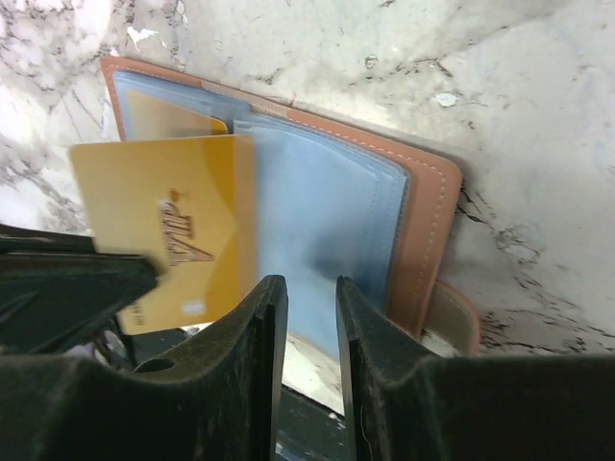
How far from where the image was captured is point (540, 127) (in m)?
0.092

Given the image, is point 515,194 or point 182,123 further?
point 182,123

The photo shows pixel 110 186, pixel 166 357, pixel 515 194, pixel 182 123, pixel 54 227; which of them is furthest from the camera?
pixel 54 227

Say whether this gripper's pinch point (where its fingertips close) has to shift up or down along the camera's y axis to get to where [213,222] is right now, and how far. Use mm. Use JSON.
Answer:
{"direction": "up", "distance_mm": 23}

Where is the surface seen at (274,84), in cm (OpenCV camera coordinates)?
(-1.1, -4.8, 13.7)

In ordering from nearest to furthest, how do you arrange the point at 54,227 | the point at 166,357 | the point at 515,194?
the point at 166,357
the point at 515,194
the point at 54,227

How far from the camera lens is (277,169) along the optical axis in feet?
0.471

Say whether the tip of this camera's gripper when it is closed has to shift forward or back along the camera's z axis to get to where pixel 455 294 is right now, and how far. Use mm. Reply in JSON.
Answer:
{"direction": "back", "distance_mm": 22}

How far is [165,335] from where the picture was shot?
0.306m

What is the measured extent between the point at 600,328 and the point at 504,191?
0.044m

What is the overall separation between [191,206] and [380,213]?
65mm

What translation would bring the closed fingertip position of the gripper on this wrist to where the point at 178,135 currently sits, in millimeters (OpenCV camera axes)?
(-51, -56, 12)

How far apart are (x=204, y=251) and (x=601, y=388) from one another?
140 millimetres

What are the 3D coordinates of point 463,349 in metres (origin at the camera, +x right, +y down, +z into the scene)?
(0.051, 0.039, 0.134)

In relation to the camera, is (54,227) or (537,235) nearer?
(537,235)

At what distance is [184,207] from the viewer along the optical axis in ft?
0.476

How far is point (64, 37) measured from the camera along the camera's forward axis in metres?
0.208

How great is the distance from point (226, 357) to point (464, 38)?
0.087m

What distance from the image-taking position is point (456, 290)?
0.127m

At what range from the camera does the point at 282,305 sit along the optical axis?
0.459ft

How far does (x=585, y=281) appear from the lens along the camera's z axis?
101mm

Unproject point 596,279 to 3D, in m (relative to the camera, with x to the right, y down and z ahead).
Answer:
(0.071, 0.012, 0.099)

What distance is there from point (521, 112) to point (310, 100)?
0.203ft

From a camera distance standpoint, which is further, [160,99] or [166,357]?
[160,99]

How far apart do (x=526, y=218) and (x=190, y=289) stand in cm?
12.0

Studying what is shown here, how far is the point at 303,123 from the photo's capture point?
13.5cm

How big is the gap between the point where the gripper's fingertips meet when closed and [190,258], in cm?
4.6
